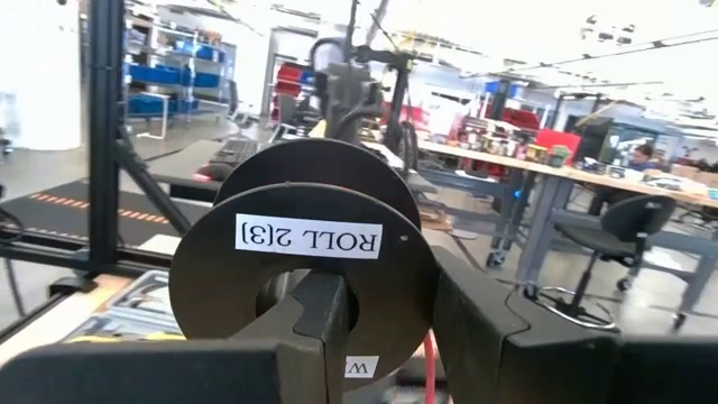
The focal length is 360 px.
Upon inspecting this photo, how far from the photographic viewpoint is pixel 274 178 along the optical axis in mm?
113

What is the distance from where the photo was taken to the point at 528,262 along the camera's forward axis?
2.625 metres

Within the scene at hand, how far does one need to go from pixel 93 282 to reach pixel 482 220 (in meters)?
3.050

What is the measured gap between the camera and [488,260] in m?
3.201

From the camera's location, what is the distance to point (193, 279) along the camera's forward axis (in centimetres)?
9.4

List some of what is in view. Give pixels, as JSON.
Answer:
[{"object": "red wire", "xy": [430, 361]}]

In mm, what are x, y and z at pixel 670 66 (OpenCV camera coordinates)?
(3318, -1423, 3796)

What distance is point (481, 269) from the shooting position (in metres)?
3.080

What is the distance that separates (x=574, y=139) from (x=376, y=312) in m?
3.153

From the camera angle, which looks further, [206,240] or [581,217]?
[581,217]

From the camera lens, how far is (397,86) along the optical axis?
1406 mm

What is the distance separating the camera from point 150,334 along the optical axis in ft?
1.579

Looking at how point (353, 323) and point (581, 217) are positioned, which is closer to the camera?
point (353, 323)

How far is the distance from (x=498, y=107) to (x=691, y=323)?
7.997 feet

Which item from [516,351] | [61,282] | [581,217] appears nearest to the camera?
[516,351]

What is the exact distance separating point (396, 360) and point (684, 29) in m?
5.186

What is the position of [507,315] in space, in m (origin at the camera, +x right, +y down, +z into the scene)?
(0.027, 0.021, 0.065)

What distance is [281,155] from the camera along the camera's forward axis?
0.113 meters
